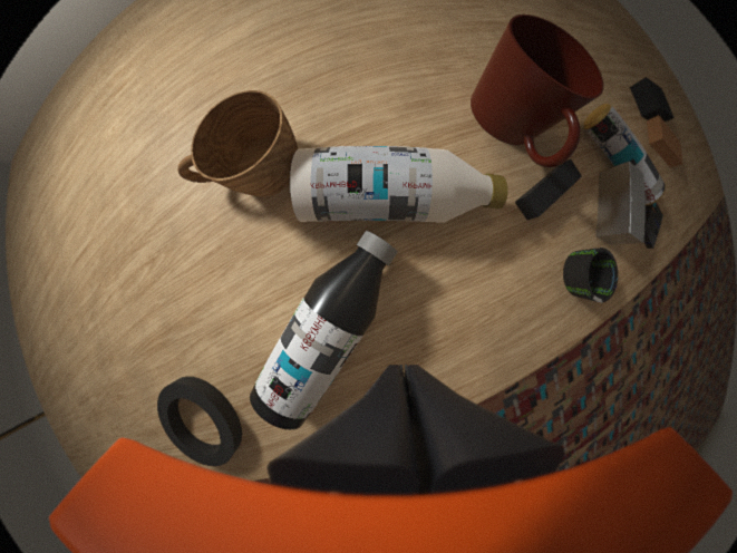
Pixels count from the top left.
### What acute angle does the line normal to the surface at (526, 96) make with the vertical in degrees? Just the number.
88

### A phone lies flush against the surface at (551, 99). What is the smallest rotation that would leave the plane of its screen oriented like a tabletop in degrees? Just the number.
88

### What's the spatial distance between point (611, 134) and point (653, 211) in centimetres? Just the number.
14

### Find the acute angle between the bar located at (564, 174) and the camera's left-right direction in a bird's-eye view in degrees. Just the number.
39

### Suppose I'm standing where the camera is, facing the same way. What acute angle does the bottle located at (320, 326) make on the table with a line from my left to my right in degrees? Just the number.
57

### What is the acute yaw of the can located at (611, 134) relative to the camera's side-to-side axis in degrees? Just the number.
39

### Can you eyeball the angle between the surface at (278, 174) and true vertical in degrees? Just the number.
4

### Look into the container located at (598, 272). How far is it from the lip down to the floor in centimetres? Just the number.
4

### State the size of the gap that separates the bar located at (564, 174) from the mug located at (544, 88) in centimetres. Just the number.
2

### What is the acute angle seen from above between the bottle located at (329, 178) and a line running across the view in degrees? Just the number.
0

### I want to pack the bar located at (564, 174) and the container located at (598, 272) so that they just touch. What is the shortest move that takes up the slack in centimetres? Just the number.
6

